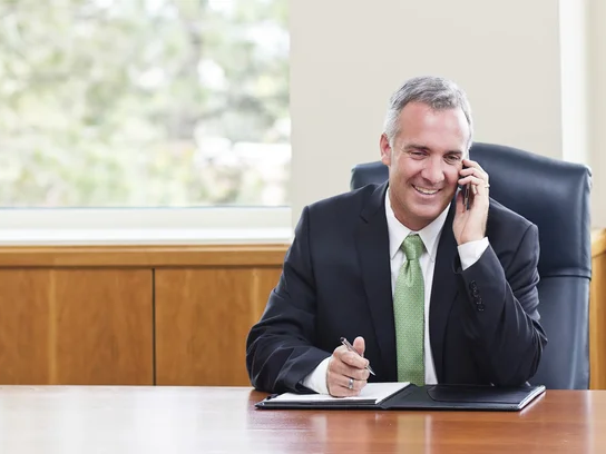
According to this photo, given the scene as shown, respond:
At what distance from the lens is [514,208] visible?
14.6 ft

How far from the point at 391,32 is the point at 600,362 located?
127 centimetres

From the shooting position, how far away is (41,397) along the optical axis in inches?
149

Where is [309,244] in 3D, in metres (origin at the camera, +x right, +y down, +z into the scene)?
(0.01, 0.04, 4.37)

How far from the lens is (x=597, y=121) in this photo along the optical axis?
601 centimetres

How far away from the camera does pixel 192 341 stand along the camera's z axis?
594 centimetres

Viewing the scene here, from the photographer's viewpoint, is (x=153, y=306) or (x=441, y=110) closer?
(x=441, y=110)

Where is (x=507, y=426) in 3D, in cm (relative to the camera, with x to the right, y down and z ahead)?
(35, 34, 307)

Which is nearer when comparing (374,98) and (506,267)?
(506,267)

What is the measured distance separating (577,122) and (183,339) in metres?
1.47

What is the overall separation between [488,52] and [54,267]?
1.62 meters

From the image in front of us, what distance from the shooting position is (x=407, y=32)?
567 cm

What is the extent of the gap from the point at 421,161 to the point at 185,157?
2.87 meters

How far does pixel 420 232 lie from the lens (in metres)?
4.29

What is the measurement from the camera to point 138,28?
22.7ft

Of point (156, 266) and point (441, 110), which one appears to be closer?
point (441, 110)

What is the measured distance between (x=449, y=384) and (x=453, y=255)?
428 mm

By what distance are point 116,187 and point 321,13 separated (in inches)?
59.5

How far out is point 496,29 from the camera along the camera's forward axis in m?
5.54

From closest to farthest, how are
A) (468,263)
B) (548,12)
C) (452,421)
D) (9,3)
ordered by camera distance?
(452,421)
(468,263)
(548,12)
(9,3)

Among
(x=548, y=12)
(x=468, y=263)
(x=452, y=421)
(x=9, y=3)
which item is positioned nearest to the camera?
(x=452, y=421)

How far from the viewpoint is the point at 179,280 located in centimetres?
594

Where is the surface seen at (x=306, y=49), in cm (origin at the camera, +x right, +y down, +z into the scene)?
(1, -57, 579)
